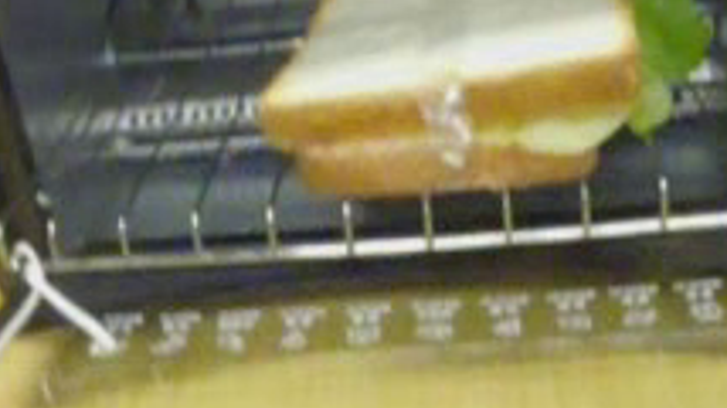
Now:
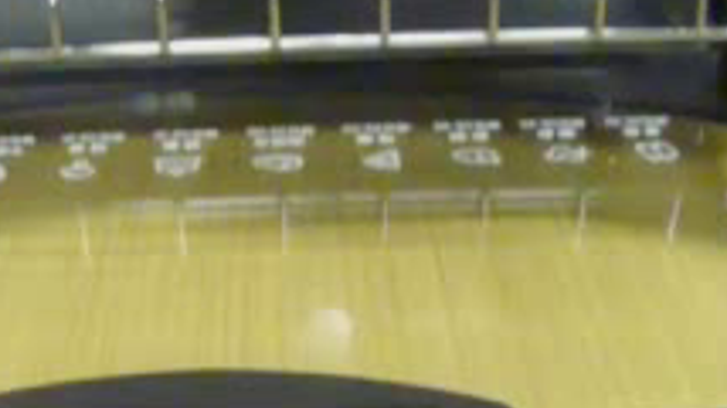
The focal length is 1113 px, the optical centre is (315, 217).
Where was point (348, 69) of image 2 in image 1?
[484, 258]
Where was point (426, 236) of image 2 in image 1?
[550, 373]
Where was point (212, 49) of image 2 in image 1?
[384, 249]
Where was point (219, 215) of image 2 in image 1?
[395, 365]
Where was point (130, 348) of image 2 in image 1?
out of view
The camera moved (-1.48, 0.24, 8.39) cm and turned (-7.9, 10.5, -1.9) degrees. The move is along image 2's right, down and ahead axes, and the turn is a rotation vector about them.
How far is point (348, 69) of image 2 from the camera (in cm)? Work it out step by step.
In image 1: (484, 258)
Lens distortion: too large to triangulate
Depth ≈ 25.8 cm
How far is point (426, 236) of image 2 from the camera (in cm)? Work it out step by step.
In image 1: (550, 373)
Lens distortion: too large to triangulate
Depth ≈ 26.2 cm
